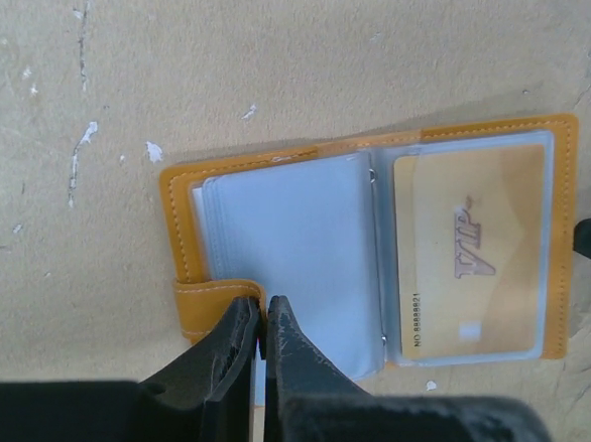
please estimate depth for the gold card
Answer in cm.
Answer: 16.1 cm
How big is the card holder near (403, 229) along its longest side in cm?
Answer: 15.3 cm
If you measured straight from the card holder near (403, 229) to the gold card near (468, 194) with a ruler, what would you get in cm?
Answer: 2.7 cm
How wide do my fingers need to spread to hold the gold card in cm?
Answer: 5.6 cm
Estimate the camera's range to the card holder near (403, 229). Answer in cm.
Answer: 16.5 cm
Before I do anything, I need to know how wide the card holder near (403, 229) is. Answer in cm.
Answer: 9.6 cm
